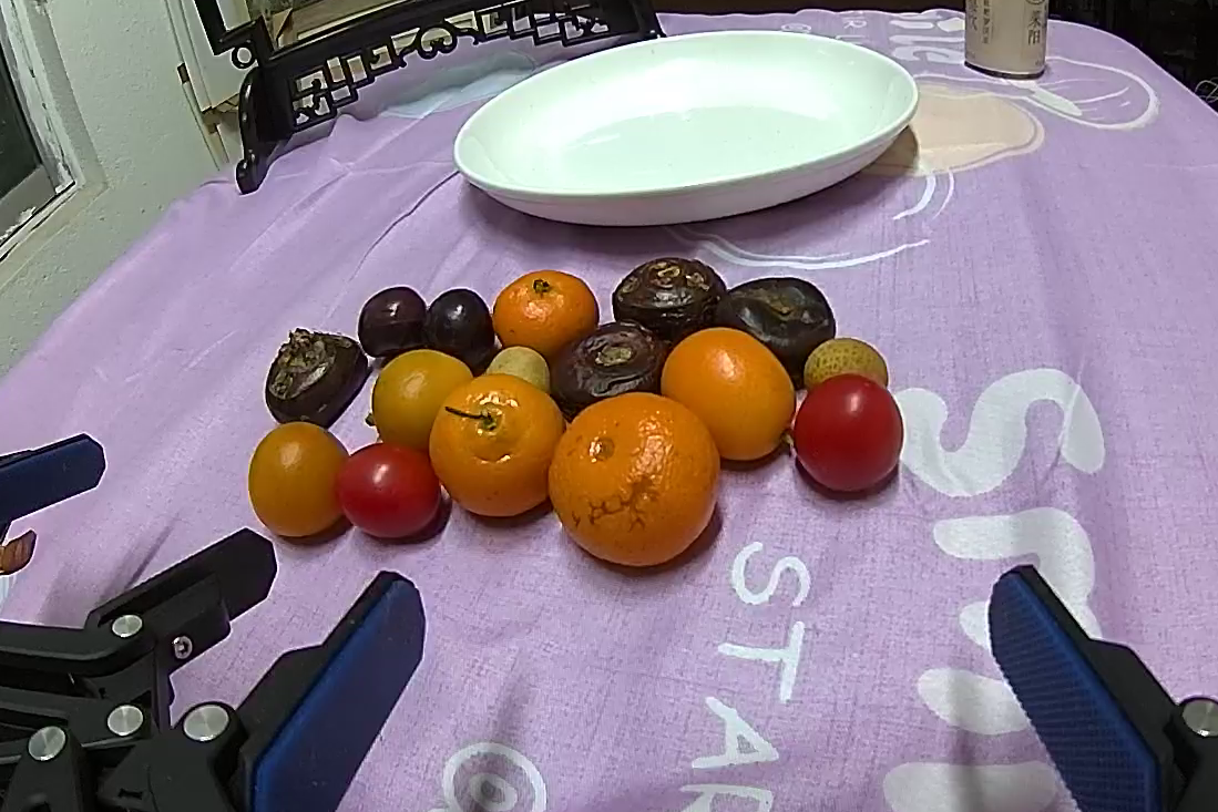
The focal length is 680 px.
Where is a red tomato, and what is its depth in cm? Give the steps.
Pixel: (850, 424)
Endpoints: (847, 374), (847, 492)
Span in the image = 492 − 374 = 118 px
Real span ≈ 3.1 cm
Distance = focal length × real span ÷ span in the image = 680 × 3.1 ÷ 118 = 17.9 cm
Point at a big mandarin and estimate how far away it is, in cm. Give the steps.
Pixel: (635, 470)
Endpoints: (623, 564), (644, 393)
Span in the image = √((644 − 623)² + (564 − 393)²) = 172 px
Real span ≈ 4.4 cm
Distance = focal length × real span ÷ span in the image = 680 × 4.4 ÷ 172 = 17.4 cm
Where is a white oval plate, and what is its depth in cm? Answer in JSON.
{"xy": [703, 125], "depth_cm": 38.8}
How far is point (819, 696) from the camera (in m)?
0.145
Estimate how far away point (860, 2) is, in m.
1.041
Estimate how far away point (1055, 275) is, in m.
0.246
